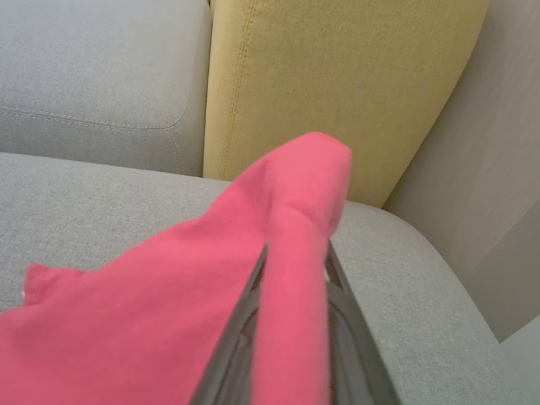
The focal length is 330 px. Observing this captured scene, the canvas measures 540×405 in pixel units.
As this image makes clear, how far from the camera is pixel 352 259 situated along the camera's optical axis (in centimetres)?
31.0

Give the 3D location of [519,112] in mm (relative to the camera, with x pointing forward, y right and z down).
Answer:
(350, 284, -103)

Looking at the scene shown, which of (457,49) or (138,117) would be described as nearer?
(457,49)

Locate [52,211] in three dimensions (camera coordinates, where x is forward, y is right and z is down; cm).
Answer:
(26.3, -16.9, 0.7)

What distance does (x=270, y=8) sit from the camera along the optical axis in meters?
0.344

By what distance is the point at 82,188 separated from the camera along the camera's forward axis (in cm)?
29.8

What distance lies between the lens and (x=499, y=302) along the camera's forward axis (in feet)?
1.500

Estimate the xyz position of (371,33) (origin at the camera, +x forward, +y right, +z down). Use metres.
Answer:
(0.356, 0.111, -0.186)

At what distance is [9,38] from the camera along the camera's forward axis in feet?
1.653

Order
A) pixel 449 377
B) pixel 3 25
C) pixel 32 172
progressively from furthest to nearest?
pixel 3 25 > pixel 32 172 > pixel 449 377

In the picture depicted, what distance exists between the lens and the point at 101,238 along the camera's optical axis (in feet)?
0.826

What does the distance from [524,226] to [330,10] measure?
0.321 m

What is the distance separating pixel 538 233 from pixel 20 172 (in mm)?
545

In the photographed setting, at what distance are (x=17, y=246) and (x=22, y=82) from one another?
332mm

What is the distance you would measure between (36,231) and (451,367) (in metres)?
0.331

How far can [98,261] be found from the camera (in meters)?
0.235

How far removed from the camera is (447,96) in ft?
1.366

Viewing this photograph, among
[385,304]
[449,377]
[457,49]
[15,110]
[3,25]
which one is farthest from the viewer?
[3,25]

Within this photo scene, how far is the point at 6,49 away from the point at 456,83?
0.637 meters

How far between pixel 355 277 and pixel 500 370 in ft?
0.475

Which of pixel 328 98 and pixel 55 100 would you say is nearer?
pixel 328 98

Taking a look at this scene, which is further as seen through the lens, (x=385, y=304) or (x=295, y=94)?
(x=295, y=94)

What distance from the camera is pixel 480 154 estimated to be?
396 mm
